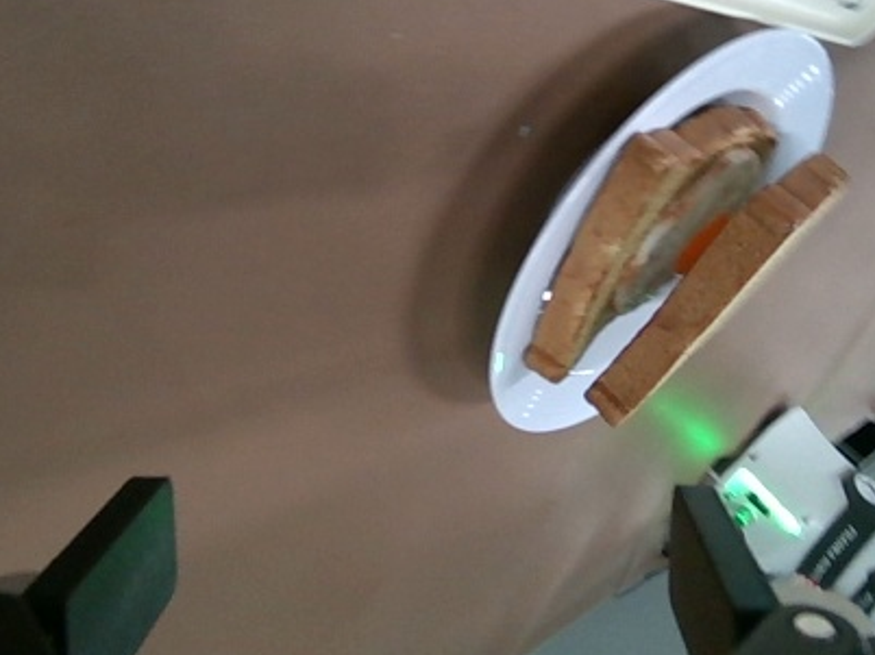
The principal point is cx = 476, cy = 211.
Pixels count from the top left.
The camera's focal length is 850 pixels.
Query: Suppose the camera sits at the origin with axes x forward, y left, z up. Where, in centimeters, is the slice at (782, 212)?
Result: 30.8, -11.2, 0.0
